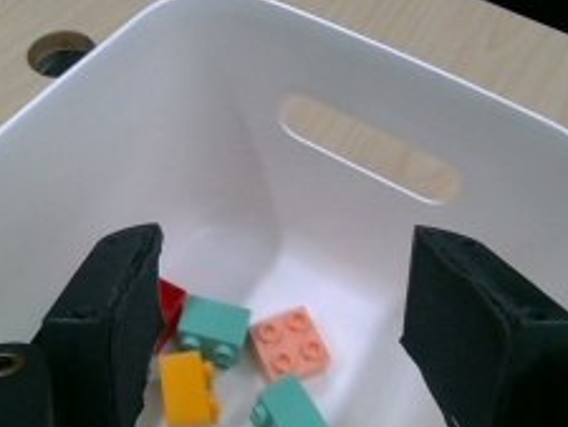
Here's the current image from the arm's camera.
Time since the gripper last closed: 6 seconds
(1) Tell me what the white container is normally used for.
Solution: It is normally used for storing and carrying small items.
(2) i need the depth for the pink brick at <289, 344>
Roughly is fine. Use a full sentence.
Solution: In camera coordinates, the pink brick at <289, 344> has a depth of 27 centimetres.
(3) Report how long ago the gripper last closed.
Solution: The gripper last closed 6 seconds ago.
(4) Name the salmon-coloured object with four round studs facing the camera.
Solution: It is a plastic toy building brick.
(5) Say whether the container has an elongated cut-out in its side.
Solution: Yes, it does.
